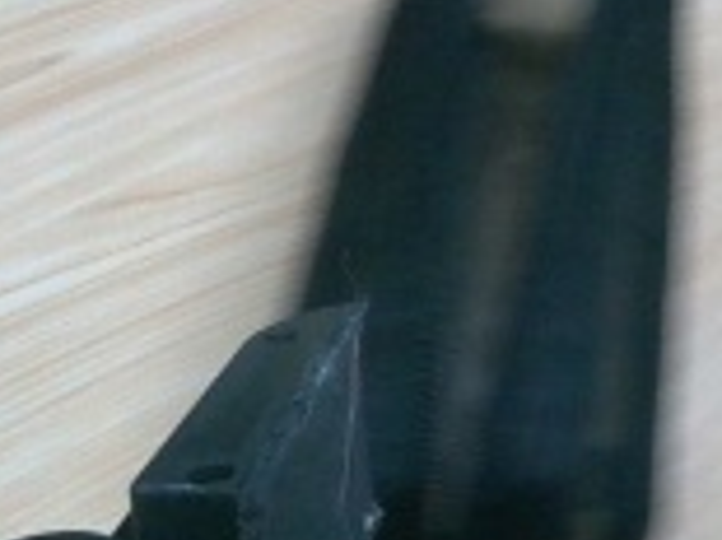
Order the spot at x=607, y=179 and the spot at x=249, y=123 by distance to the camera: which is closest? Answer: spot at x=607, y=179
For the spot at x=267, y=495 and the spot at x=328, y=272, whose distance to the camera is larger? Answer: spot at x=328, y=272
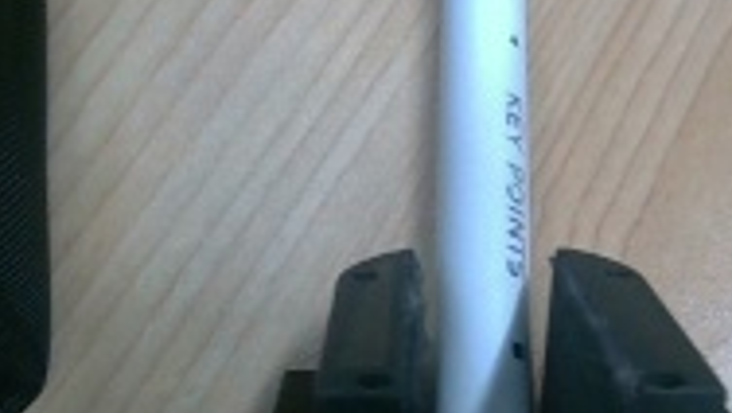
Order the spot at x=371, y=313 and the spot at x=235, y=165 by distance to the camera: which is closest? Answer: spot at x=371, y=313
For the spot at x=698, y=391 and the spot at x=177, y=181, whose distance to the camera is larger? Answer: spot at x=177, y=181
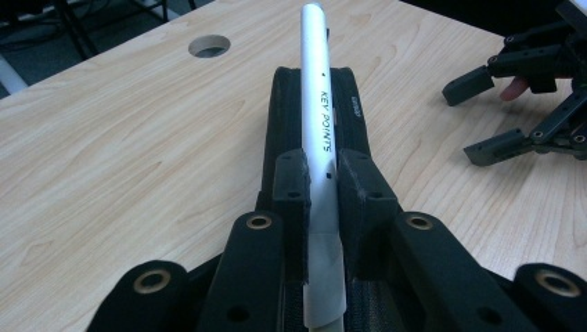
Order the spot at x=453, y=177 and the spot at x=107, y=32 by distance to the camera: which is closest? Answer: spot at x=453, y=177
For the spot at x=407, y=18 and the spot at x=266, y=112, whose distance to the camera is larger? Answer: spot at x=407, y=18
